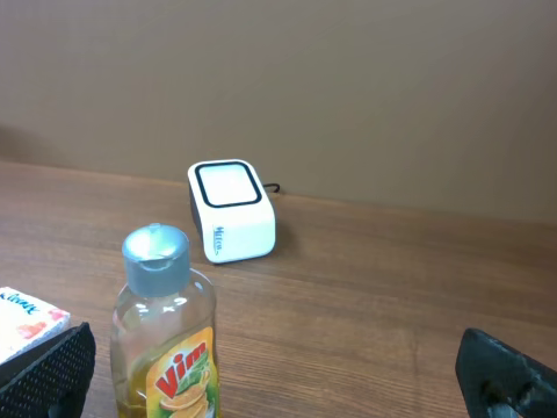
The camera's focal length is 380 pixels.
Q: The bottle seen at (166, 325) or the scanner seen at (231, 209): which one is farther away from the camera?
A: The scanner
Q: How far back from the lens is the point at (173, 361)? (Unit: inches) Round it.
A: 8 in
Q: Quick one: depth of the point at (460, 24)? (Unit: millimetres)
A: 490 mm
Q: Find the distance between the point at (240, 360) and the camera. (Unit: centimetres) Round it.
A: 32 cm
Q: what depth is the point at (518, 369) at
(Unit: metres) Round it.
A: 0.07 m
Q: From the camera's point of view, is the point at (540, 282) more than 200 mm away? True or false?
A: True
